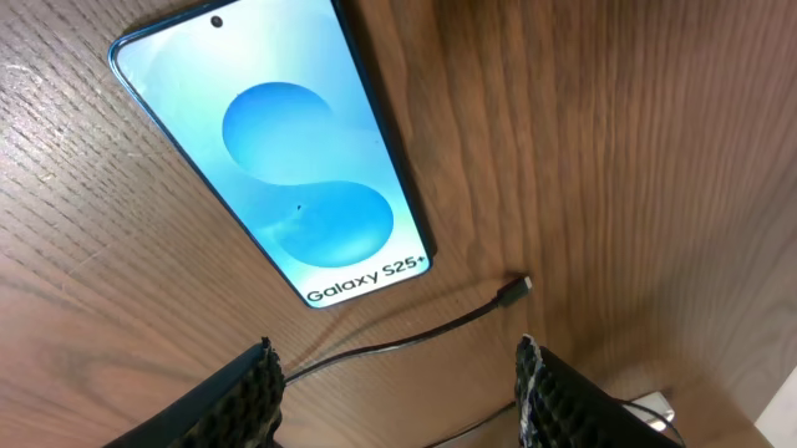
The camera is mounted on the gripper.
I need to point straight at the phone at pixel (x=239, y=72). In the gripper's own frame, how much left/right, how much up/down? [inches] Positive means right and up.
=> [-2.1, 2.3]
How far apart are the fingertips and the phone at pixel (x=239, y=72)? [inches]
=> 4.3
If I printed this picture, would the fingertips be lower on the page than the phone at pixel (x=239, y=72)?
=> yes
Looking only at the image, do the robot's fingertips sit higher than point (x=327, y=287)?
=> no
